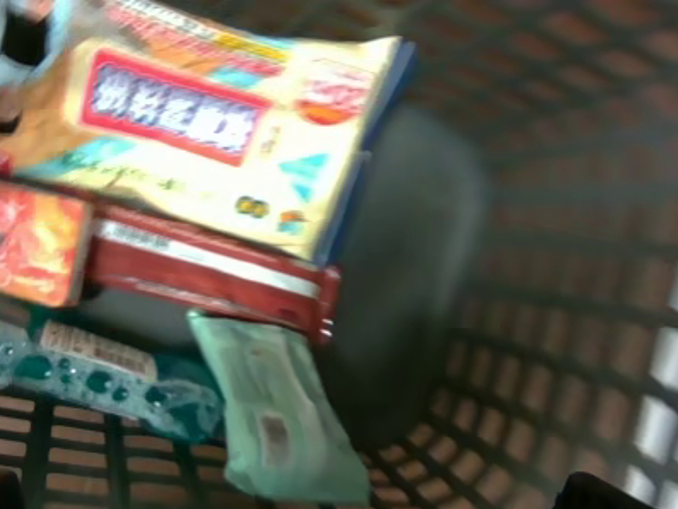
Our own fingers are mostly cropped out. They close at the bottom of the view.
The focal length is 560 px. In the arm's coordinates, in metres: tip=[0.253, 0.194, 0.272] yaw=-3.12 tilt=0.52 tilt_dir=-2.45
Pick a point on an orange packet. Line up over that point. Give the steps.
Orange packet: at (0, 248)
Going straight down, the gripper lands at: (107, 309)
Offset right in the image ≈ -0.052 m
Offset up in the image ≈ 0.036 m
Image right, in the arm's axes = (cos(yaw), sin(yaw)) = (cos(-3.12), sin(-3.12)) = (-1.000, -0.022)
Image up, in the arm's axes = (-sin(yaw), cos(yaw)) = (0.022, -1.000)
Move = offset right × image right + offset up × image up = -0.052 × (-1.000, -0.022) + 0.036 × (0.022, -1.000) = (0.053, -0.035) m
New position = tip + move = (0.253, 0.194) + (0.053, -0.035) = (0.306, 0.159) m
Distance to move = √(0.053² + (-0.035)²) = 0.064 m
Lined up to begin with (within 0.02 m)? 0.064 ≥ 0.02, so no
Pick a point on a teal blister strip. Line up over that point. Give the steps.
Teal blister strip: at (69, 369)
Going straight down, the gripper lands at: (107, 309)
Offset right in the image ≈ -0.024 m
Offset up in the image ≈ -0.024 m
Image right, in the arm's axes = (cos(yaw), sin(yaw)) = (cos(-3.12), sin(-3.12)) = (-1.000, -0.022)
Image up, in the arm's axes = (-sin(yaw), cos(yaw)) = (0.022, -1.000)
Move = offset right × image right + offset up × image up = -0.024 × (-1.000, -0.022) + (-0.024) × (0.022, -1.000) = (0.023, 0.025) m
New position = tip + move = (0.253, 0.194) + (0.023, 0.025) = (0.276, 0.219) m
Distance to move = √(0.023² + 0.025²) = 0.034 m
Lined up to begin with (within 0.02 m)? 0.034 ≥ 0.02, so no
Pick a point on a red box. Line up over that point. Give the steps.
Red box: at (222, 280)
Going straight down, the gripper lands at: (107, 309)
Offset right in the image ≈ 0.066 m
Offset up in the image ≈ 0.017 m
Image right, in the arm's axes = (cos(yaw), sin(yaw)) = (cos(-3.12), sin(-3.12)) = (-1.000, -0.022)
Image up, in the arm's axes = (-sin(yaw), cos(yaw)) = (0.022, -1.000)
Move = offset right × image right + offset up × image up = 0.066 × (-1.000, -0.022) + 0.017 × (0.022, -1.000) = (-0.066, -0.018) m
New position = tip + move = (0.253, 0.194) + (-0.066, -0.018) = (0.187, 0.176) m
Distance to move = √((-0.066)² + (-0.018)²) = 0.068 m
Lined up to begin with (within 0.02 m)? 0.068 ≥ 0.02, so no
